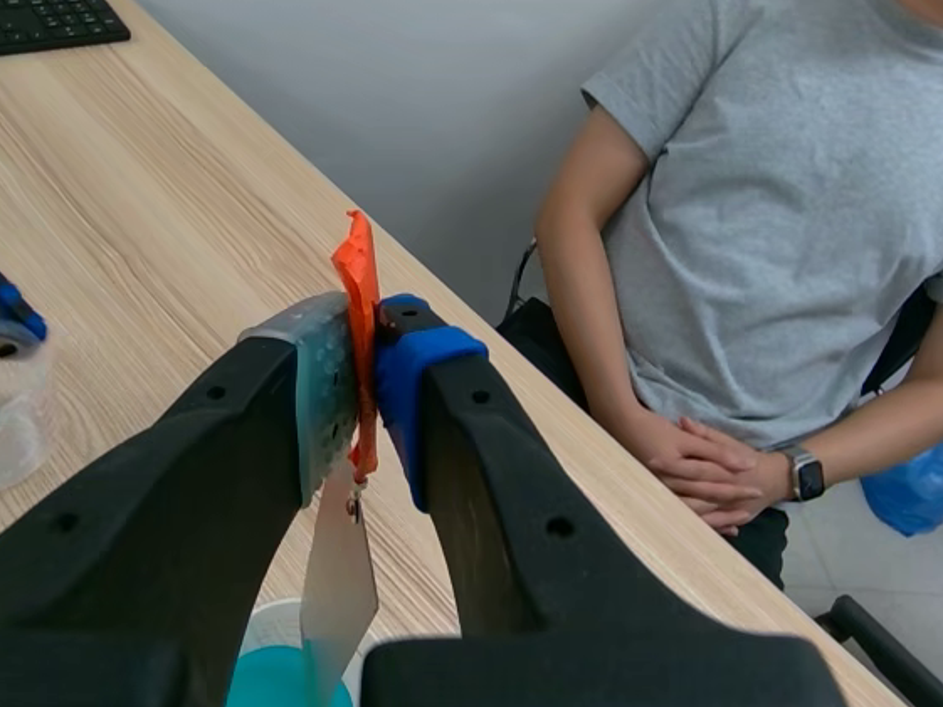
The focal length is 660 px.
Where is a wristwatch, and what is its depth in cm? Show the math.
Location: (809, 477)
Opposite edges: (800, 447), (812, 497)
Apparent size = √((812 − 800)² + (497 − 447)²) = 51 px
Physical size ≈ 5.6 cm
Distance = focal length × physical size / apparent size = 660 × 5.6 / 51 = 72.5 cm
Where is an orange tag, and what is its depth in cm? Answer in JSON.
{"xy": [348, 267], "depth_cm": 11.8}
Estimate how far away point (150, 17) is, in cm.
75.3
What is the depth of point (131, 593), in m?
0.065
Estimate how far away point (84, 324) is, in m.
0.468
